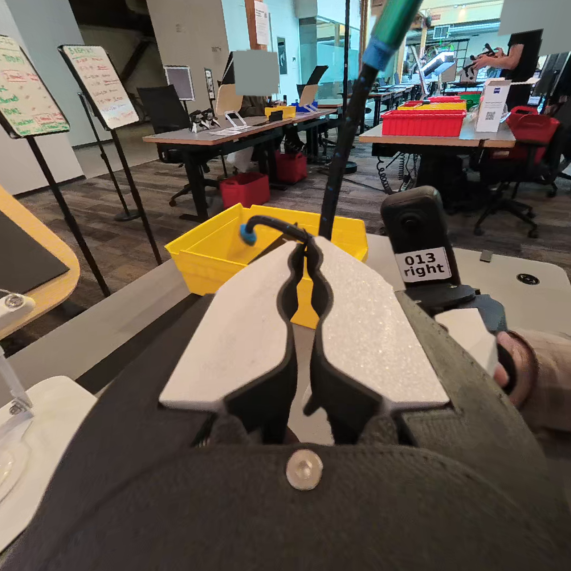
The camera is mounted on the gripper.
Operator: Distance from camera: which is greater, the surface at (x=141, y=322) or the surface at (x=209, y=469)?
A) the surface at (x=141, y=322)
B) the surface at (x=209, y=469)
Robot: A
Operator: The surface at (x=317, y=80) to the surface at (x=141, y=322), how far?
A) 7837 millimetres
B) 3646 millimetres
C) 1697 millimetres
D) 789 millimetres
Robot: B
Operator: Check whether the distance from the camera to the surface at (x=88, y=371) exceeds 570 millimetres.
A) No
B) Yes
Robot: A
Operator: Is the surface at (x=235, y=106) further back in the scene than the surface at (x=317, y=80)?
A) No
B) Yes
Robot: A
